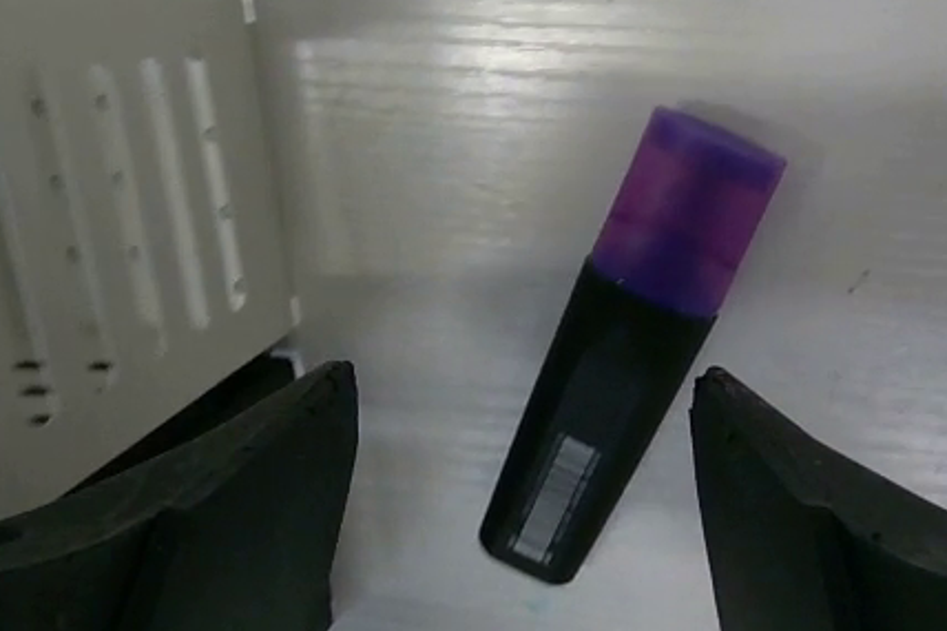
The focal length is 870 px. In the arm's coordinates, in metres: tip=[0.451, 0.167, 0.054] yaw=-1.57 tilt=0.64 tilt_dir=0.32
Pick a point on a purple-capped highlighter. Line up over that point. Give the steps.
Purple-capped highlighter: at (629, 350)
Spot straight below the gripper: (554, 341)
Offset right in the picture ≈ 0.016 m
Offset up in the picture ≈ 0.000 m
Picture right, in the arm's axes = (cos(yaw), sin(yaw)) = (cos(-1.57), sin(-1.57)) = (0.001, -1.000)
Picture up, in the arm's axes = (-sin(yaw), cos(yaw)) = (1.000, 0.001)
Move = offset right × picture right + offset up × picture up = 0.016 × (0.001, -1.000) + 0.000 × (1.000, 0.001) = (0.000, -0.016) m
Target = tip + move = (0.451, 0.167) + (0.000, -0.016) = (0.451, 0.151) m
Length of the move = √(0.000² + (-0.016)²) = 0.016 m
Lined up before moving (within 0.02 m)? 0.016 < 0.02, so yes
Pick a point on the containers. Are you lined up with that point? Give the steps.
Containers: at (74, 240)
Spot straight below the gripper: (554, 341)
Offset right in the picture ≈ -0.064 m
Offset up in the picture ≈ 0.028 m
Picture right, in the arm's axes = (cos(yaw), sin(yaw)) = (cos(-1.57), sin(-1.57)) = (0.001, -1.000)
Picture up, in the arm's axes = (-sin(yaw), cos(yaw)) = (1.000, 0.001)
Move = offset right × picture right + offset up × picture up = -0.064 × (0.001, -1.000) + 0.028 × (1.000, 0.001) = (0.028, 0.064) m
Target = tip + move = (0.451, 0.167) + (0.028, 0.064) = (0.479, 0.231) m
Length of the move = √(0.028² + 0.064²) = 0.070 m
Lined up (within 0.02 m)? 0.070 ≥ 0.02, so no
